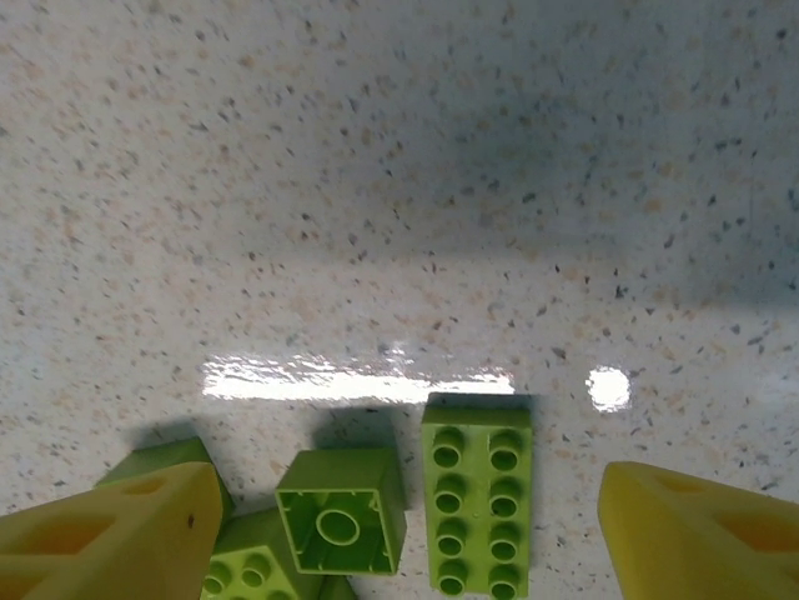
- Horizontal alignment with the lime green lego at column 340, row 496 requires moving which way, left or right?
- left
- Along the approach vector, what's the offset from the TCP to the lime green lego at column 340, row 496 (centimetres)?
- 3.7 centimetres
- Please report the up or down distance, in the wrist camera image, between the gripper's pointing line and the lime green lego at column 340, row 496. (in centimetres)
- down: 4.4 centimetres
